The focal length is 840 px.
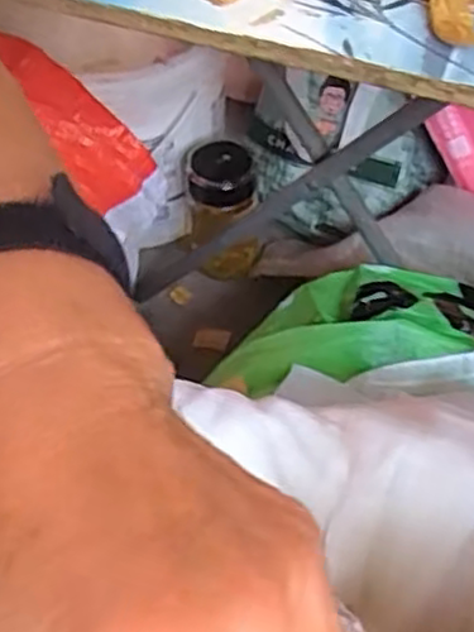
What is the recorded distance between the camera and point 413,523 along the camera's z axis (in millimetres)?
448

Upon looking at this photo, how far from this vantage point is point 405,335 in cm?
65.7

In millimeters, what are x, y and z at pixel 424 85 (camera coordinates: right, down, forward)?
(94, -116, 406)

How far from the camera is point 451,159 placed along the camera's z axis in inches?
34.99

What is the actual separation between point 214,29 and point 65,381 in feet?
0.929

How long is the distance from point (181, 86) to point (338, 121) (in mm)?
195

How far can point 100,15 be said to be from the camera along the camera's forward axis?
1.498ft

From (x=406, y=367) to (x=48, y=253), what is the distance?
0.455 meters

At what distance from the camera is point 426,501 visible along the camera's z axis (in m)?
0.453

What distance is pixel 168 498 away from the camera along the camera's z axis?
19.2 cm

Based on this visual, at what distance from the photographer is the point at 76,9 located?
464 mm

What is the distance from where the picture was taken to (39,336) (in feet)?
0.710

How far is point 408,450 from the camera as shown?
469 millimetres

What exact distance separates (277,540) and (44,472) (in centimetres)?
5.4

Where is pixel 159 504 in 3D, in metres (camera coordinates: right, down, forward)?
(-0.016, 0.040, 0.190)

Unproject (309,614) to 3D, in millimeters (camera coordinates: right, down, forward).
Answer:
(16, 64, 193)

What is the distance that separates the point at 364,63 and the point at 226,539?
29.3 cm
